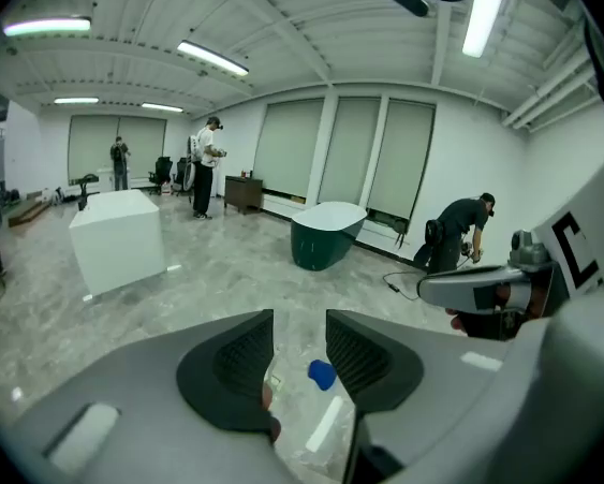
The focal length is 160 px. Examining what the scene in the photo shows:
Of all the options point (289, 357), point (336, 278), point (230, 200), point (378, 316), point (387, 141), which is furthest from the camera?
point (230, 200)

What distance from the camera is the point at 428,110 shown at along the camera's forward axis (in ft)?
5.344

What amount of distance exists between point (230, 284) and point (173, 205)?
3096 mm

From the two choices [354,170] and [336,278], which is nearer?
[336,278]

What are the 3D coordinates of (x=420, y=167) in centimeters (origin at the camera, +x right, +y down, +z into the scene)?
(178.3, -110.0, 198.0)

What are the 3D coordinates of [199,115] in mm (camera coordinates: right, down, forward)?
(-3583, -4353, 4107)

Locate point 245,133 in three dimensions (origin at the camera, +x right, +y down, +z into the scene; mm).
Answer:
(-1404, -2661, 3383)

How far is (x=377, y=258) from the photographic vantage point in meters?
2.319

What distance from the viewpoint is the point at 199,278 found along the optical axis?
4.150 ft

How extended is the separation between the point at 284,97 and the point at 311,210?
106.56 inches

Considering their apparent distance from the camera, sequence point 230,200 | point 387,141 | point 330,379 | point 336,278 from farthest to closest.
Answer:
1. point 230,200
2. point 387,141
3. point 336,278
4. point 330,379

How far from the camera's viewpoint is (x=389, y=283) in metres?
1.674

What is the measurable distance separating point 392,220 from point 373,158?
1051mm

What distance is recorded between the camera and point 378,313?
1238 millimetres

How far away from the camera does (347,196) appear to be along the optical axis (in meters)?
2.707

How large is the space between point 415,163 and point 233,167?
4080mm

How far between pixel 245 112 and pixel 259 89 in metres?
0.770

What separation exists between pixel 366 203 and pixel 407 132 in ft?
4.328

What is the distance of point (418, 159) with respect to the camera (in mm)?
1953

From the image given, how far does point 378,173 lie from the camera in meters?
2.328

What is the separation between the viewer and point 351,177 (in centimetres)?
257.5

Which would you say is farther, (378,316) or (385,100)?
(385,100)

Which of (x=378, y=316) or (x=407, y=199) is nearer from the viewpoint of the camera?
(x=378, y=316)
